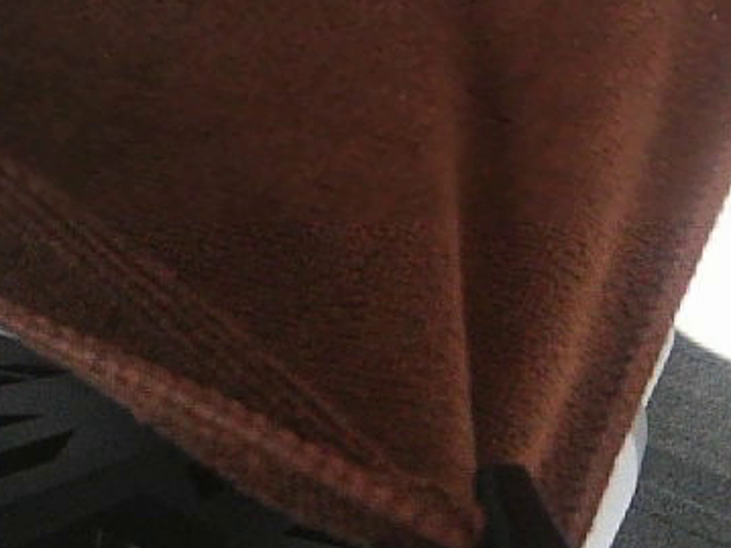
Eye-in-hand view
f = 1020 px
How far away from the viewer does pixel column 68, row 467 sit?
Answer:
The camera sees pixel column 68, row 467 at a depth of 39.9 centimeters.
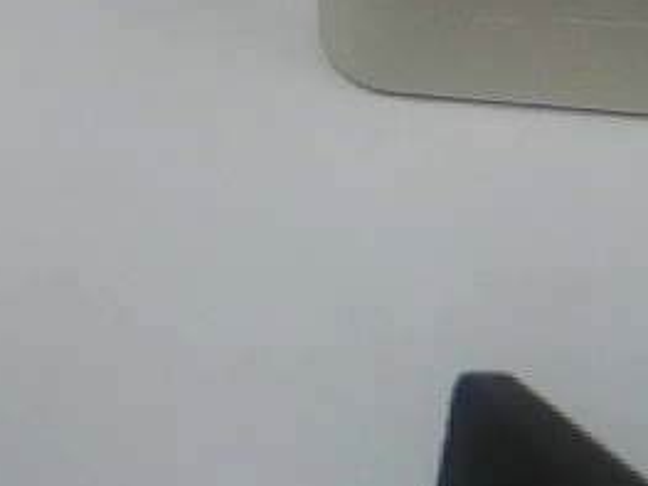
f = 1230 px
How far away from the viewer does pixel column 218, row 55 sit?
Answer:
The camera sees pixel column 218, row 55 at a depth of 47.4 centimeters.
